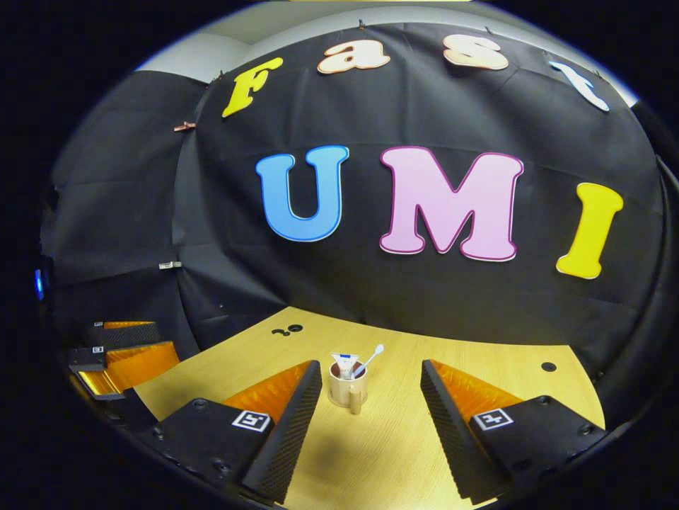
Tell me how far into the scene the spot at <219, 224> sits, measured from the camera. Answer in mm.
It's roughly 859 millimeters from the lens.
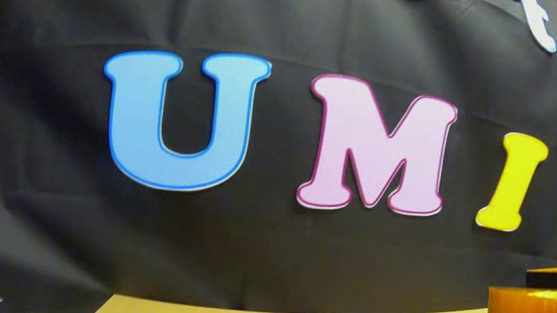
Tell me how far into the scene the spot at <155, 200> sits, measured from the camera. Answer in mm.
It's roughly 642 millimeters from the lens.
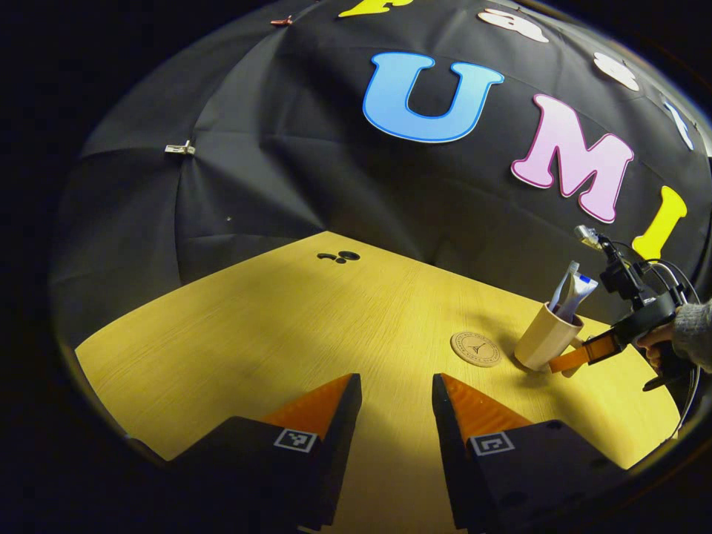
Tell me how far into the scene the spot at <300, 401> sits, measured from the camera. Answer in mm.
It's roughly 108 millimeters from the lens.
